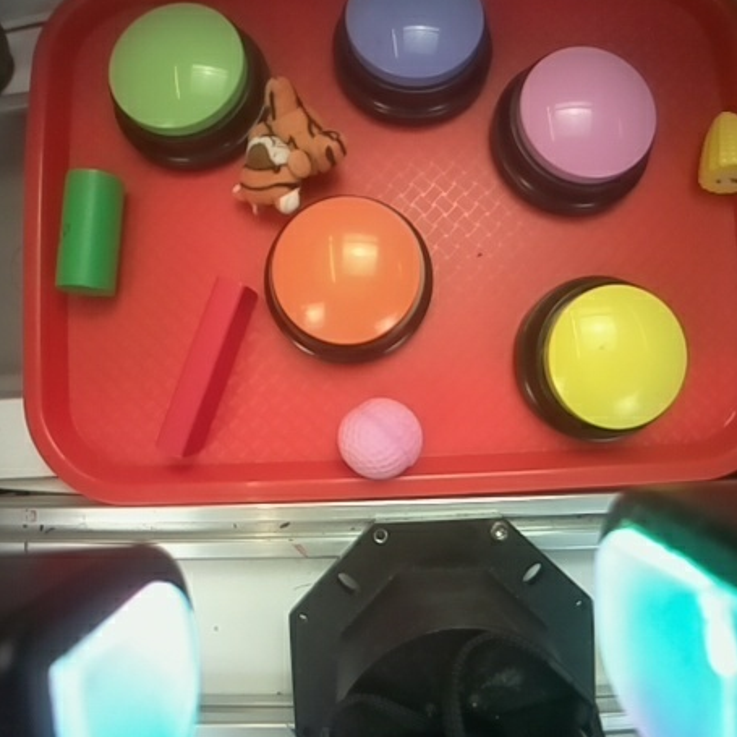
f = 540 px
- Distance between the pink ball seen at column 383, row 438 and the red button seen at column 347, row 268 please
Give it in m. A rough figure will do.
- Estimated: 0.08 m.
- Planning a pinch grasp on the pink ball seen at column 383, row 438: how wide is it (m)? A rough figure will do.
- Just about 0.04 m.
- If you stretched a string from the green cylinder seen at column 91, row 229 straight to the red block seen at column 209, row 368, how long would it be (m)? A rough figure will do.
- 0.10 m or so.
